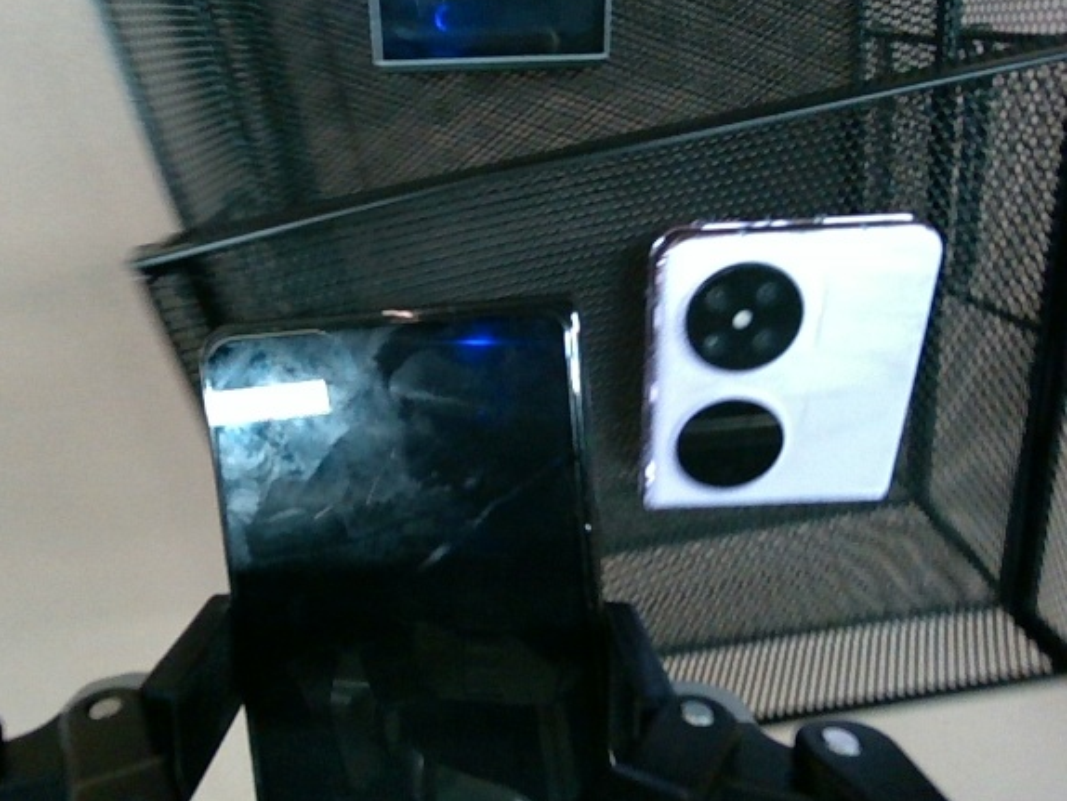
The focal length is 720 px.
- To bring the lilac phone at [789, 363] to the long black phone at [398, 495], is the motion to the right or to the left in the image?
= left
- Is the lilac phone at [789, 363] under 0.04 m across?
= no
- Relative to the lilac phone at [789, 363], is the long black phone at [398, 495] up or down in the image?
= down
